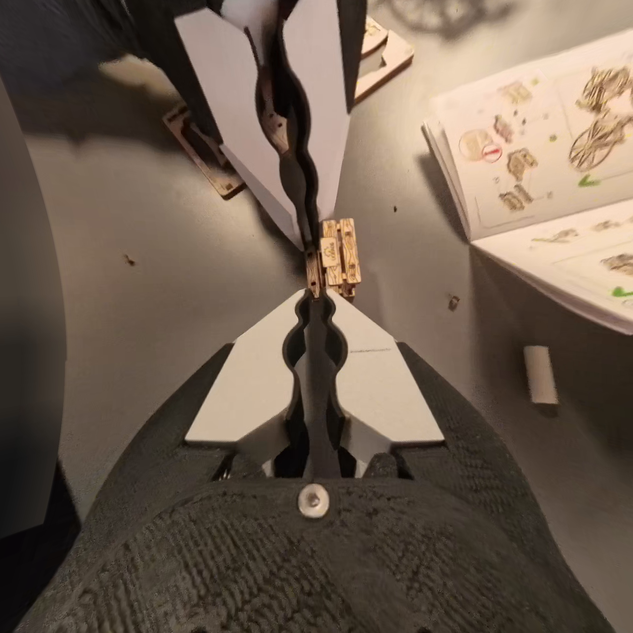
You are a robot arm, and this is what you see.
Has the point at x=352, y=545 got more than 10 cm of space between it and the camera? no
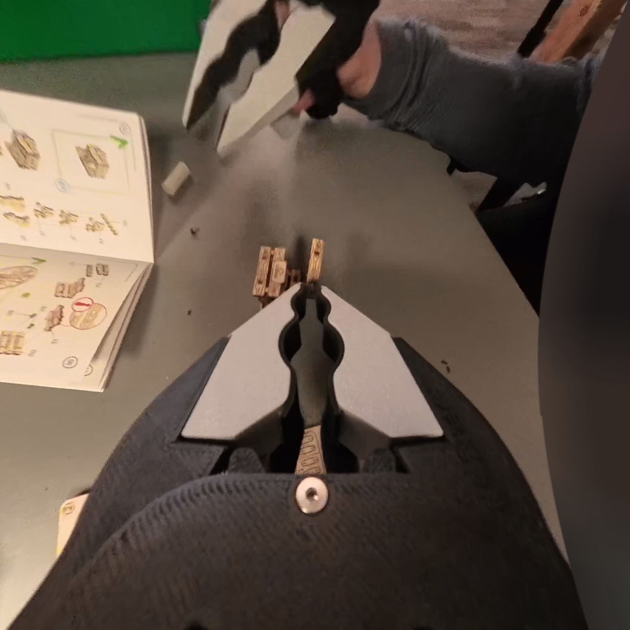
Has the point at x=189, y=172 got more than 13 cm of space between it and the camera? yes
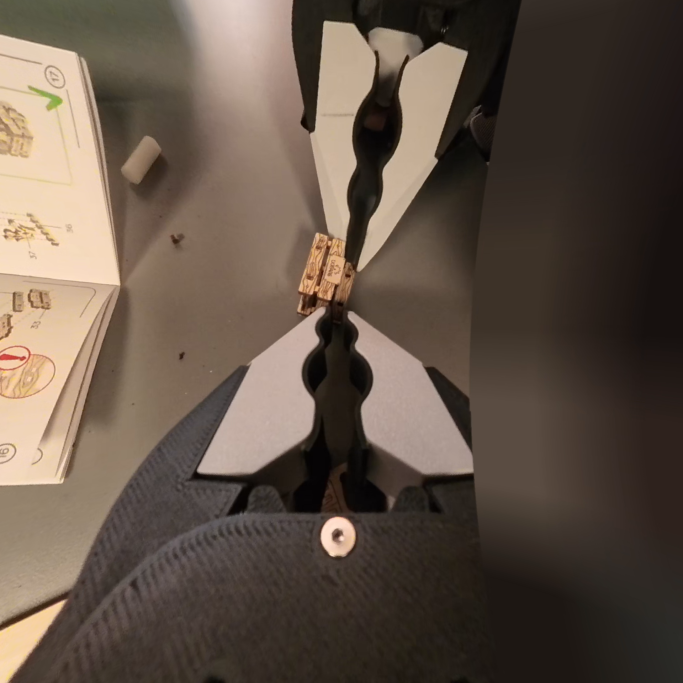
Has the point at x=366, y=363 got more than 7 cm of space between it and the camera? yes
